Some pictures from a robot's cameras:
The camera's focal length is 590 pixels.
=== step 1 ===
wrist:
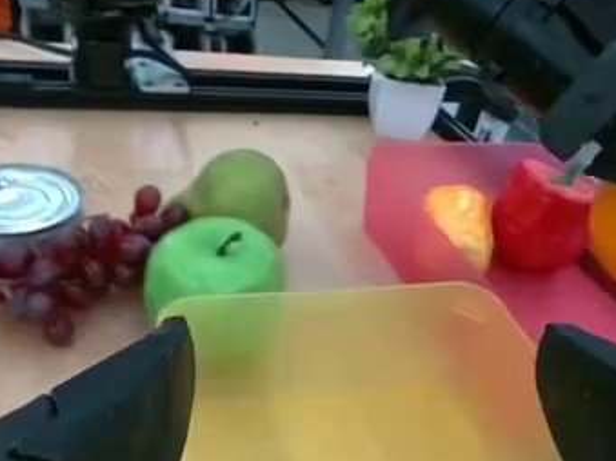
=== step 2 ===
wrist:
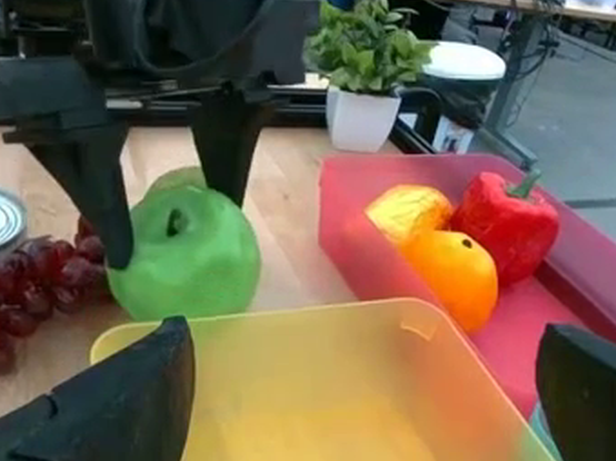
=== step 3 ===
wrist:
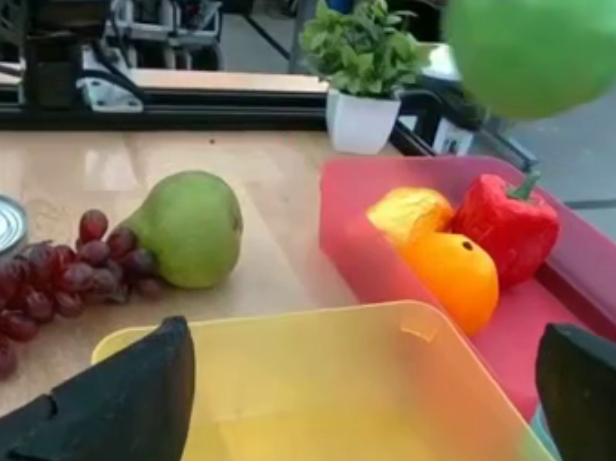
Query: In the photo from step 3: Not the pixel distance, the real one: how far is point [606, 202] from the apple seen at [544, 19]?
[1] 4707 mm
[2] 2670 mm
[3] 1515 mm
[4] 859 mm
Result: [2]
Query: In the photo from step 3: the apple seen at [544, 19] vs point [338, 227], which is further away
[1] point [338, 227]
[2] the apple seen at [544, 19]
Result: [1]
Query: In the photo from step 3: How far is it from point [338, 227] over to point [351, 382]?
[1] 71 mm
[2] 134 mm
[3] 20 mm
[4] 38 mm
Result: [2]
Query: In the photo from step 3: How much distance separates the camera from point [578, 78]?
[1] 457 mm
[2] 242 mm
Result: [2]
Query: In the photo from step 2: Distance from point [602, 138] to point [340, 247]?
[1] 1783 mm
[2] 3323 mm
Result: [2]
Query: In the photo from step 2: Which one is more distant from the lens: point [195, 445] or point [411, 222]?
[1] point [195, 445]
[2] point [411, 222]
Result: [2]
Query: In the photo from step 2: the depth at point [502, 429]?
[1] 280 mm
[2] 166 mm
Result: [1]
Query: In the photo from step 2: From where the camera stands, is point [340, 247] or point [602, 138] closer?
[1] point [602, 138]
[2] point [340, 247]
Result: [2]
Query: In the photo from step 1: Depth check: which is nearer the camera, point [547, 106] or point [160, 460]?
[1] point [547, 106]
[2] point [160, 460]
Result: [2]
